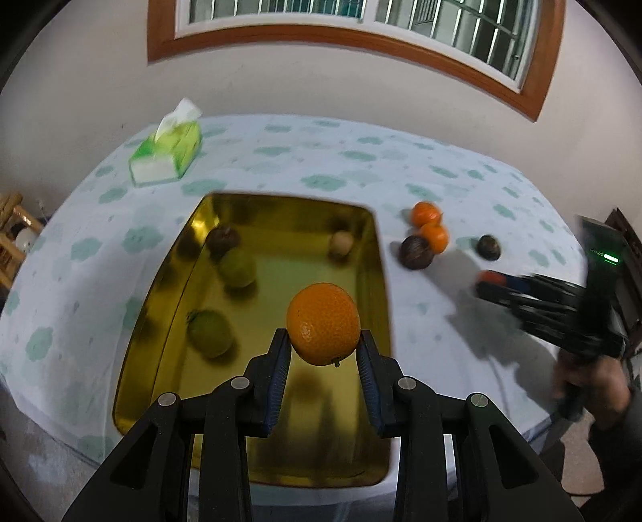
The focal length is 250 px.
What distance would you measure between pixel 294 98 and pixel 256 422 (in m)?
0.860

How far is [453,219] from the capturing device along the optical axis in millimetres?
338

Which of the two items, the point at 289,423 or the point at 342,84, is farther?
the point at 342,84

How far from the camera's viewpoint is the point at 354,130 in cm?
51.0

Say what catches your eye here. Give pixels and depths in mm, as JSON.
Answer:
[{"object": "gold-lined tin box", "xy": [168, 281], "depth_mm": 176}]

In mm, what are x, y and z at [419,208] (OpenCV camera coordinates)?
(125, -82, 292)

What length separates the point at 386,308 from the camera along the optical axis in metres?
0.169

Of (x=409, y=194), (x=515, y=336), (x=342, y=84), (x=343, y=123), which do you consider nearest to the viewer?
(x=515, y=336)

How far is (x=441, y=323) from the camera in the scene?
222 mm

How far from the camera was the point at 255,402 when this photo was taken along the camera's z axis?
7.1 centimetres

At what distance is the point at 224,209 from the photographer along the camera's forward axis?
0.241m

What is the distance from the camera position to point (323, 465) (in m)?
0.136

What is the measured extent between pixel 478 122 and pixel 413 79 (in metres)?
0.312

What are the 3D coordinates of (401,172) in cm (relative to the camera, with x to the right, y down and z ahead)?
(14.1, -17.7, 40.2)

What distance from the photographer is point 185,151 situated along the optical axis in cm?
31.5

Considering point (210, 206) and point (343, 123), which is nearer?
point (210, 206)

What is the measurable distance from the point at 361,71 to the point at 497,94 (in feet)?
1.745

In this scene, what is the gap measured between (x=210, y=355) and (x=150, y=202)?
0.853 feet
